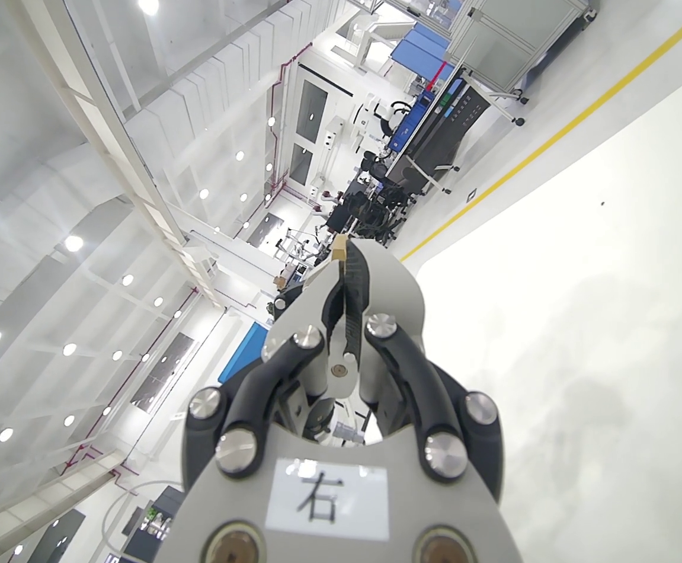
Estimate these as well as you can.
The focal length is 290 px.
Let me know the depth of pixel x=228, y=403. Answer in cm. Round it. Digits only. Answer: 8
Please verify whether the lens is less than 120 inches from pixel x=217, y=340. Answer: No.
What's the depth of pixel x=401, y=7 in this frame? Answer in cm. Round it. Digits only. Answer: 236
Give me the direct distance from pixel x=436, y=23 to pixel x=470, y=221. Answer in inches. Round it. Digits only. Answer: 74
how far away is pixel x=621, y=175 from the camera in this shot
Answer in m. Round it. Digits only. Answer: 0.27
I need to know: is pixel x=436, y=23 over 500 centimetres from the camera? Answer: No.
